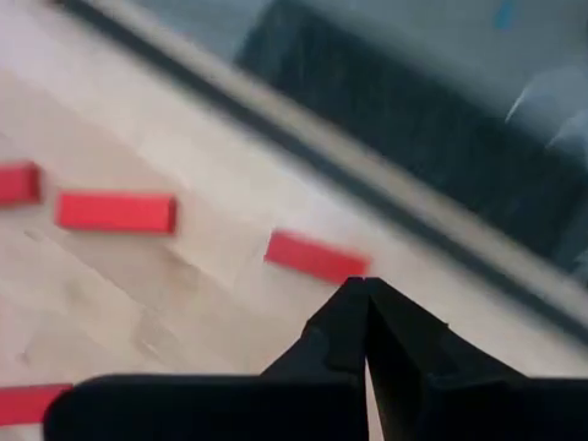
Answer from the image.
Operator: The spot at <380, 201> — depth (centimeters)?
Robot: 29.5 cm
Operator: How far does the spot at <315, 183> lie from the point of view of this shot (centimeters)?
Robot: 30.5 cm
Operator: Need depth of the spot at <292, 141> from the camera. Report lengths in centimeters.
Robot: 30.8 cm
